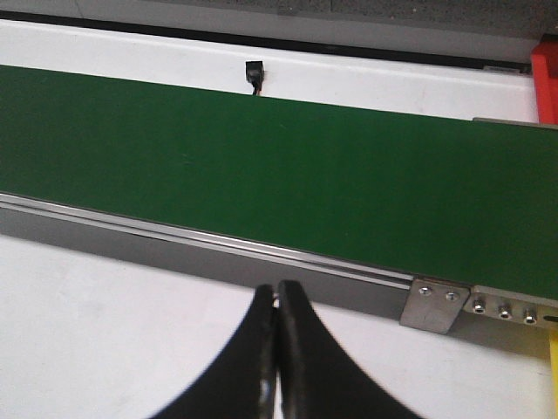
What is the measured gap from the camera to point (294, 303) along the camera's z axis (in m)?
0.099

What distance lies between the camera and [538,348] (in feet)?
0.985

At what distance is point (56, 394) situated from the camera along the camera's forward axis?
12.12 inches

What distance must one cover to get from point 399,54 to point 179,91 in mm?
275

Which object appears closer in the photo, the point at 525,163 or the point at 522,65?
the point at 525,163

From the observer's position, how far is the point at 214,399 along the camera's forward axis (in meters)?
0.065

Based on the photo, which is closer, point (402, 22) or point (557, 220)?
point (557, 220)

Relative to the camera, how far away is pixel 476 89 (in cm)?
47.1

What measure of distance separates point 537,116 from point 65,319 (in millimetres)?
477

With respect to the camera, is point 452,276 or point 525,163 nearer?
point 452,276

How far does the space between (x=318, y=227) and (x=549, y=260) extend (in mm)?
143

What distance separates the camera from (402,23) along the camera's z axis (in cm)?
47.3

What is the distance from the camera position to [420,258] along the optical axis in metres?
0.273

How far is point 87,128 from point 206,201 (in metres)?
0.141

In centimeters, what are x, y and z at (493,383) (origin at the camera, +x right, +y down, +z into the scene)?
(14.5, 12.3, 28.9)

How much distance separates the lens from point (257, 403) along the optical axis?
64 mm

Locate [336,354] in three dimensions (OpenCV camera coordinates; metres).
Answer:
(0.011, 0.028, 0.078)
